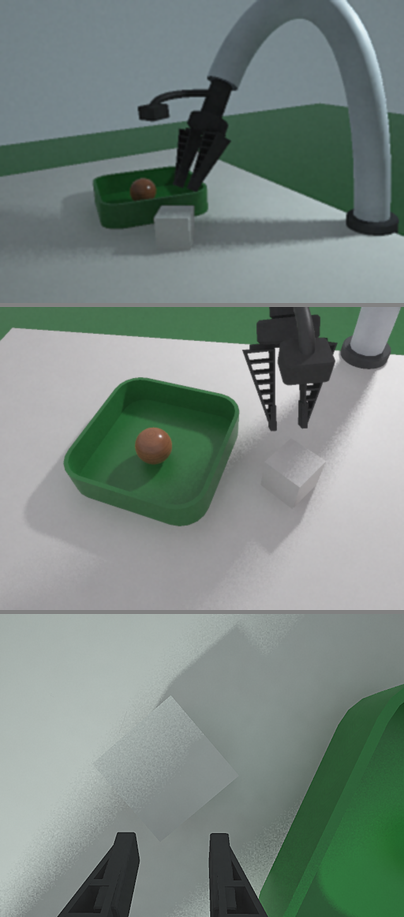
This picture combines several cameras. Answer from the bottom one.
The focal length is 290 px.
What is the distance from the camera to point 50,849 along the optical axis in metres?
0.224

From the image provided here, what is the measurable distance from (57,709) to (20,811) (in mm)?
85

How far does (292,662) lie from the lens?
0.698 feet

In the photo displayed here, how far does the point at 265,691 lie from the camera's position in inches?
8.44

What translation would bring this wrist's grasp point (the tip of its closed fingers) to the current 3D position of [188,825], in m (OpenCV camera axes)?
(0.002, 0.009, 0.091)

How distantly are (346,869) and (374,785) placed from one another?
0.068 m

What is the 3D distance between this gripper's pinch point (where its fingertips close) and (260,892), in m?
0.125

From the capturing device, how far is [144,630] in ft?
0.700

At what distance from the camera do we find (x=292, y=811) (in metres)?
0.219

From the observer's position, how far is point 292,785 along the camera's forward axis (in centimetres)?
21.8

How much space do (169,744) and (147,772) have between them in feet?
0.065

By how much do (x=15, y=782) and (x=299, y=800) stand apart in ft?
0.717

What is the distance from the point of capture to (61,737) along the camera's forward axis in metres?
0.219

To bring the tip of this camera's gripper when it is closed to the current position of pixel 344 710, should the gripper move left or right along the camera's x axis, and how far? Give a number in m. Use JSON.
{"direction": "right", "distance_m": 0.119}

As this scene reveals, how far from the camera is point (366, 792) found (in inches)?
8.43

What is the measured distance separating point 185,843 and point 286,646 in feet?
0.546

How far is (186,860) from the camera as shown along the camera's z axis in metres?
0.222

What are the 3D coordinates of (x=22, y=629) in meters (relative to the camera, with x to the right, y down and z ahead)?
(-0.135, -0.102, 0.215)

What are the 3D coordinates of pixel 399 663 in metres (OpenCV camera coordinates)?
(0.145, -0.075, 0.211)

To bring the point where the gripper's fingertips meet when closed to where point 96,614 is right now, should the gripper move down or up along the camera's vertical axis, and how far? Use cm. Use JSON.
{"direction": "up", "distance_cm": 14.9}

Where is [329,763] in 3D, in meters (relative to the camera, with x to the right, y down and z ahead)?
(0.089, -0.002, 0.201)

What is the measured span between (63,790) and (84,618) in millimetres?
130
